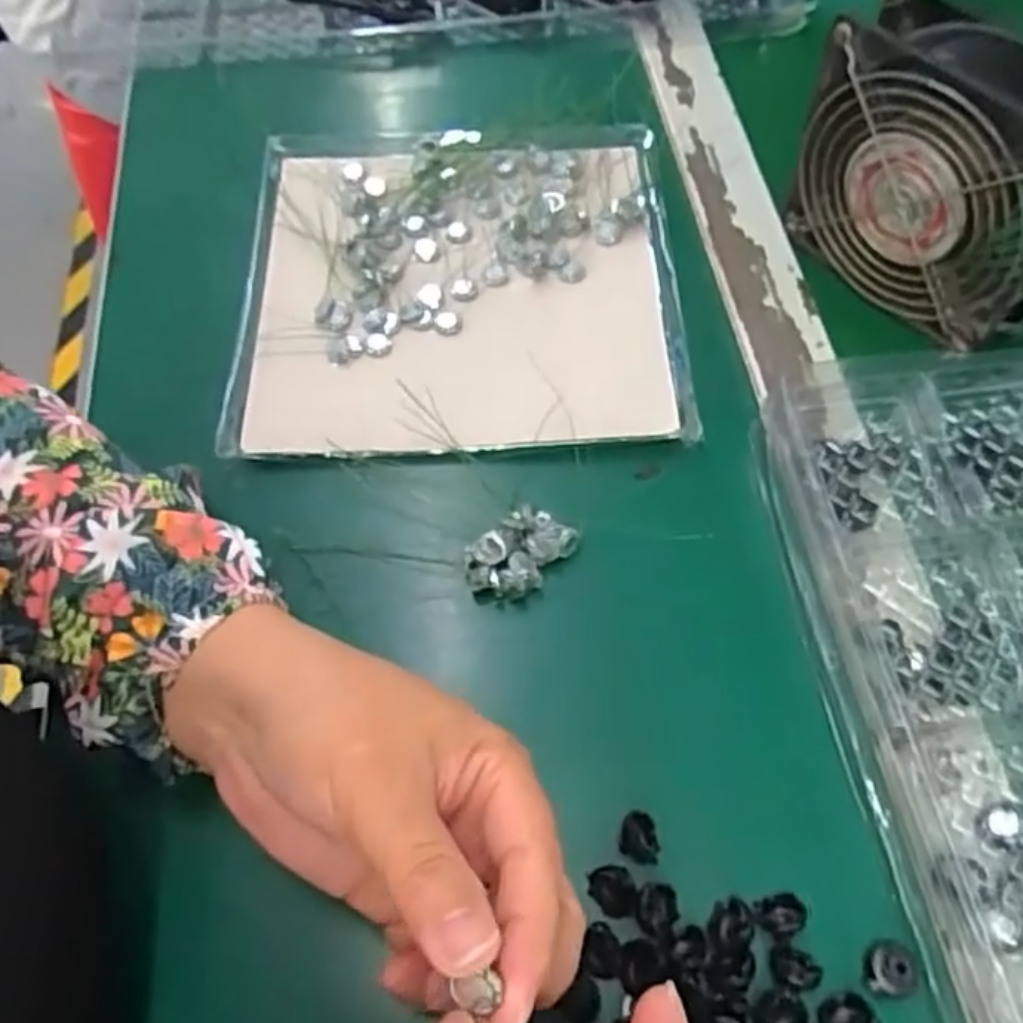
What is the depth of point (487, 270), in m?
0.420
